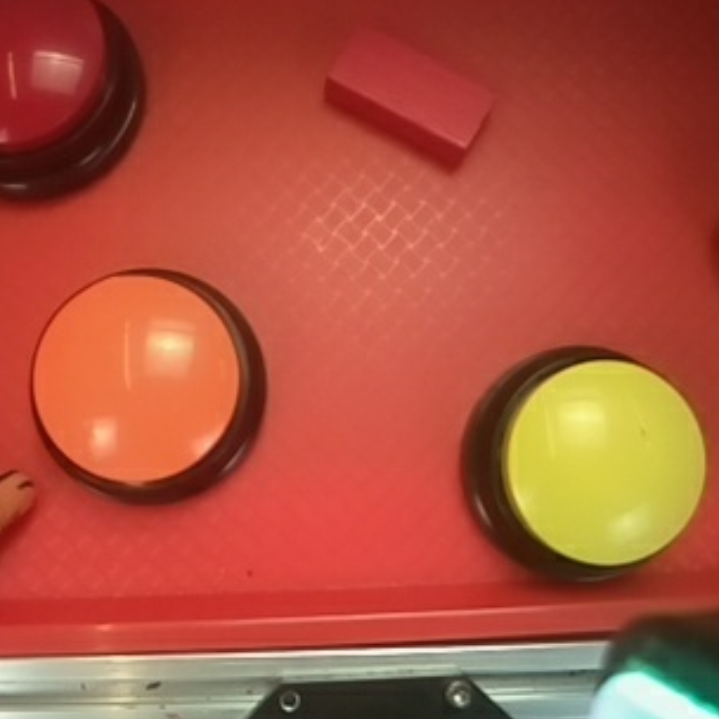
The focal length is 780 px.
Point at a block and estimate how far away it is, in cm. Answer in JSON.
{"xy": [407, 93], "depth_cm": 29.3}
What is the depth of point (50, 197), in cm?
30.1
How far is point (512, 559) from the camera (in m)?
0.292
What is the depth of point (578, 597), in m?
0.288
